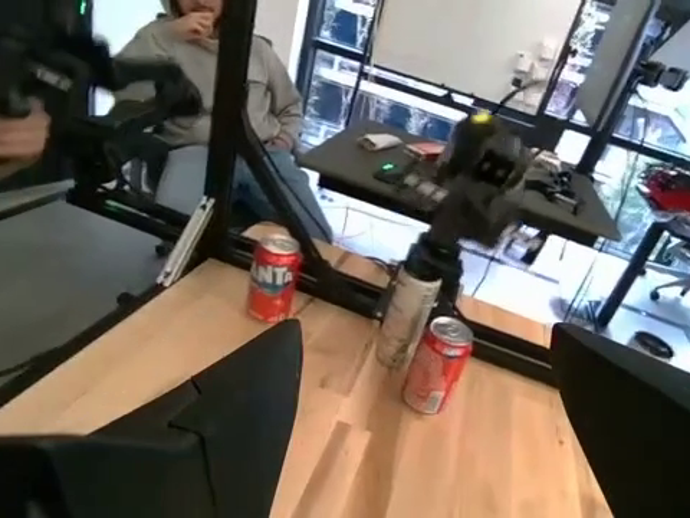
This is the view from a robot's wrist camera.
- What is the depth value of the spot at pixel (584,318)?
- 259.9 centimetres.
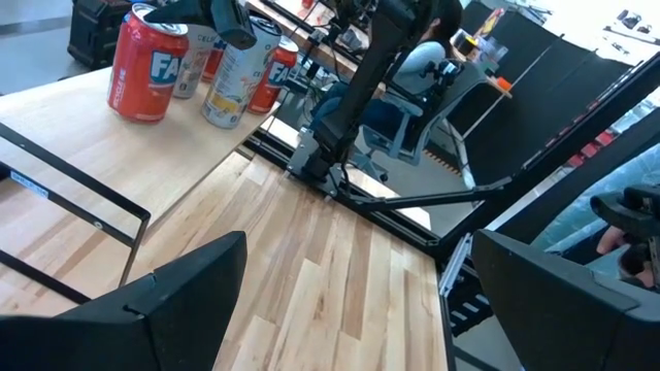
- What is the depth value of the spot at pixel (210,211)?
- 56.1 centimetres.
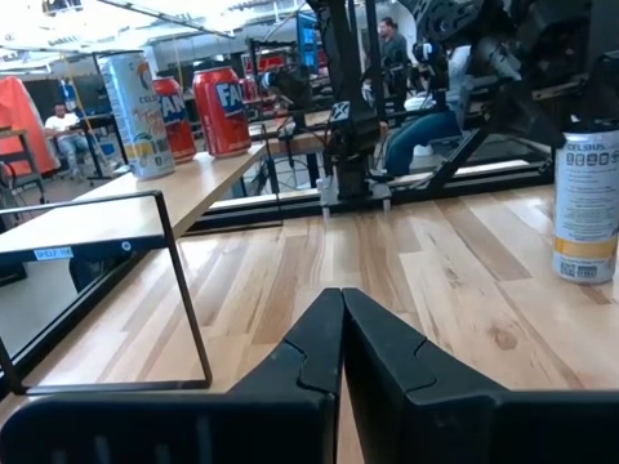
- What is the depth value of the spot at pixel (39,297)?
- 274.5 centimetres.
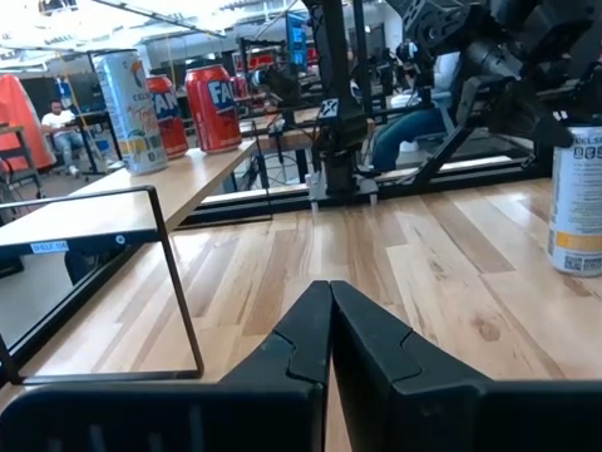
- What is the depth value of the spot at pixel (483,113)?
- 42.8 centimetres.
